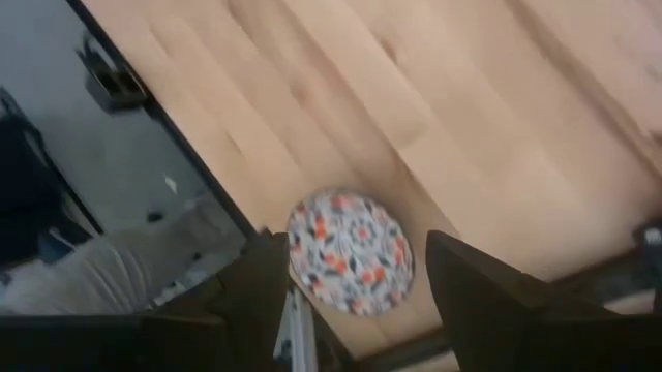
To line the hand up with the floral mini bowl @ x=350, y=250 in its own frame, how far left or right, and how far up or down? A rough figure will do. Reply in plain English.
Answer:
The in-plane displacement from the gripper axis to the floral mini bowl @ x=350, y=250 amounts to 1 centimeter to the right and 12 centimeters down.
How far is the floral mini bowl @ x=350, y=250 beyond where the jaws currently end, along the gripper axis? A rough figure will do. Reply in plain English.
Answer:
To be level with the floral mini bowl @ x=350, y=250, the gripper must still advance 20 centimeters.
